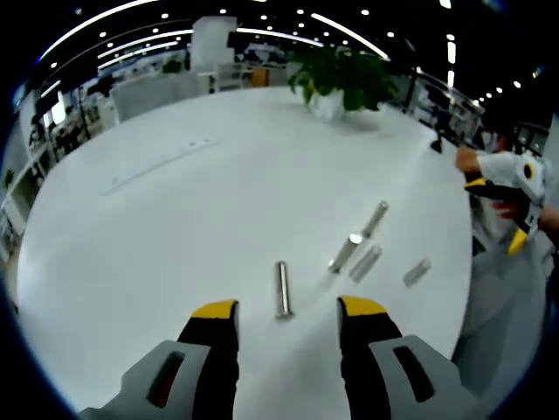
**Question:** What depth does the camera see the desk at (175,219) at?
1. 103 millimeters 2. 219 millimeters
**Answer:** 2

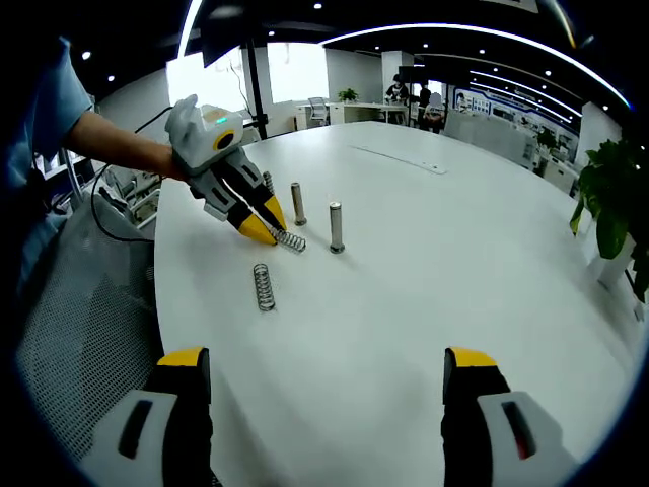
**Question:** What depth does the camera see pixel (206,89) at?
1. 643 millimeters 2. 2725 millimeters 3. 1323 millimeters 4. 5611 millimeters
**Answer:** 2

